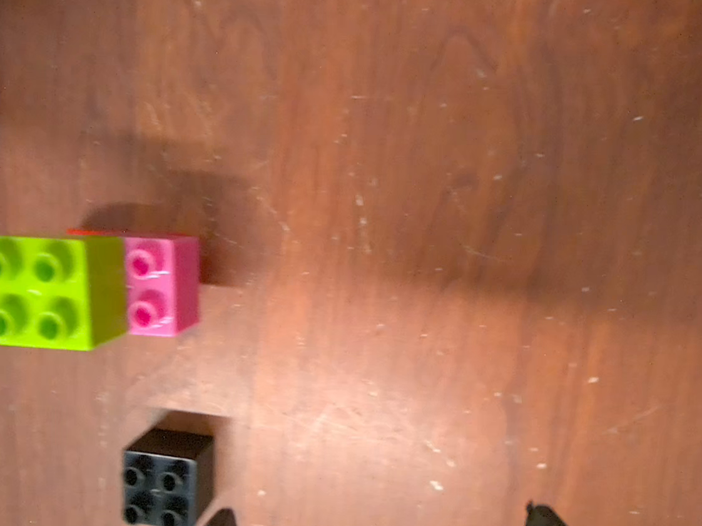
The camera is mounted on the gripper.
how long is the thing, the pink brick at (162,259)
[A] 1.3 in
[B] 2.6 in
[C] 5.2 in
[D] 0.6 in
A
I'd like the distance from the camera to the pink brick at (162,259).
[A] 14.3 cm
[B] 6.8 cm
A
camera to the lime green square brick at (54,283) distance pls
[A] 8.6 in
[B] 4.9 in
B
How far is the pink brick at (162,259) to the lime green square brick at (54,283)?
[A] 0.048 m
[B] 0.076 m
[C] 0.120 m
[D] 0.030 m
D
